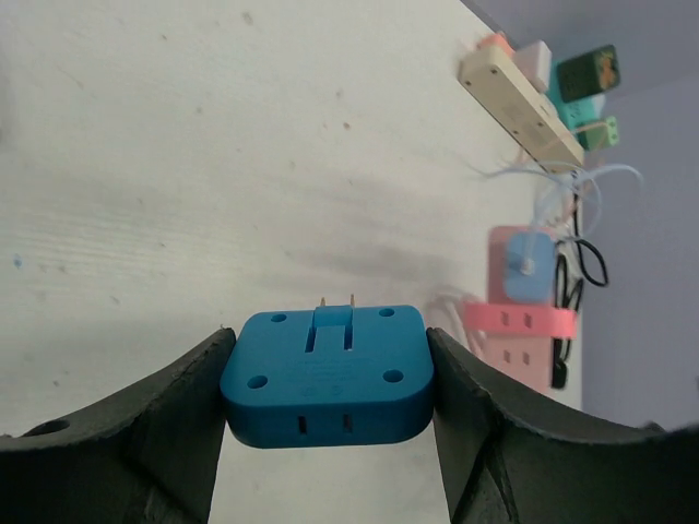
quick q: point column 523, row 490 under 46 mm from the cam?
No.
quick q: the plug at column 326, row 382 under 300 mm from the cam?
Yes.
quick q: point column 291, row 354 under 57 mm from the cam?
No.
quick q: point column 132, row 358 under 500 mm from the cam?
Yes.
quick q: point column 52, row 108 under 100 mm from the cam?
No.
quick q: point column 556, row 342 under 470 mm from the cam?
No.
